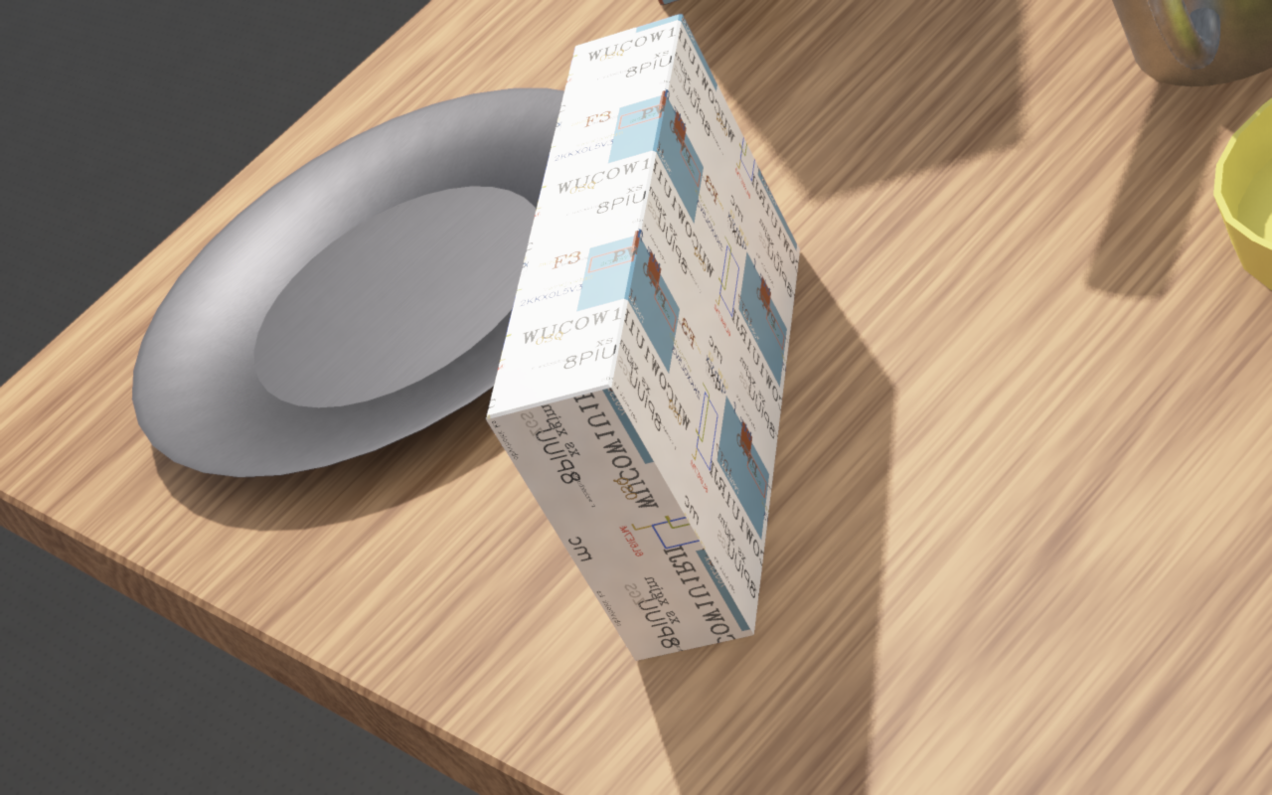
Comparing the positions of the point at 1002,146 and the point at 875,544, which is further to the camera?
the point at 1002,146

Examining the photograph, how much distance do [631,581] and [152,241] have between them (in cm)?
172.7

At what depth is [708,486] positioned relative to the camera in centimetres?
75.1

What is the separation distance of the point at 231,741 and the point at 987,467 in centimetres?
115.2

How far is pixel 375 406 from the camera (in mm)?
908

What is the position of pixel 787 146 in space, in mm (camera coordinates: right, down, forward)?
(52, -87, 935)

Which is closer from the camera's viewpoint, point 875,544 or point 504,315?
point 875,544

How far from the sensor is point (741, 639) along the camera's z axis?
2.490ft

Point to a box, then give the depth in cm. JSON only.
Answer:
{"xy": [652, 343], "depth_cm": 73.7}

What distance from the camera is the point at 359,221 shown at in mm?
1012

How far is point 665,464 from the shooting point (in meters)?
0.724

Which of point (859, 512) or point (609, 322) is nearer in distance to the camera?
point (609, 322)

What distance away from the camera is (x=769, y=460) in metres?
0.806

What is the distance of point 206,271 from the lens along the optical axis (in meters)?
1.014

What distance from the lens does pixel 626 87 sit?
2.656ft

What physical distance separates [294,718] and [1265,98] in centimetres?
111.7

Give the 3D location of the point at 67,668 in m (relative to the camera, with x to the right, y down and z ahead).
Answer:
(-0.417, 0.198, 1.981)

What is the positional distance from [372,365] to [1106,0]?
280 millimetres
